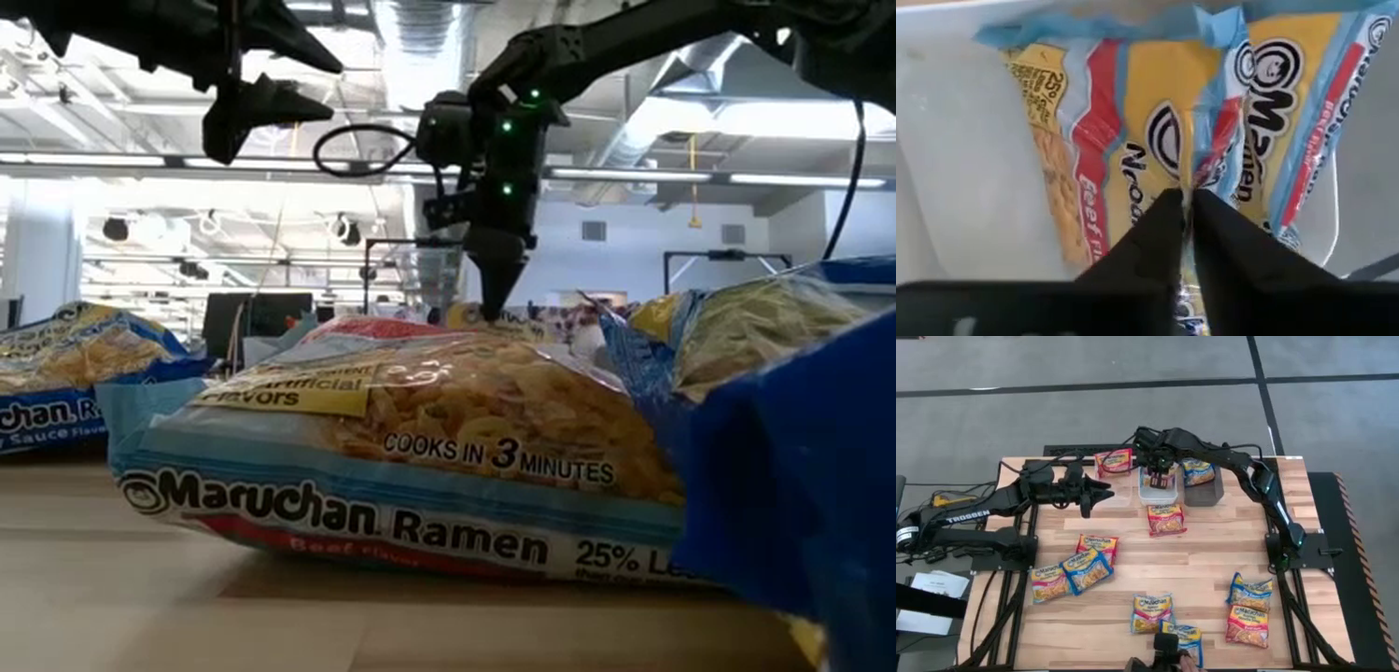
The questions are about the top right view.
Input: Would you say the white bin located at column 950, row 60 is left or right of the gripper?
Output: Left
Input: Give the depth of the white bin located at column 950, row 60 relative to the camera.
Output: About 18.0 cm
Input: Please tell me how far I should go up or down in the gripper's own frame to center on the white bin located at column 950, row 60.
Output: 2.9 cm up
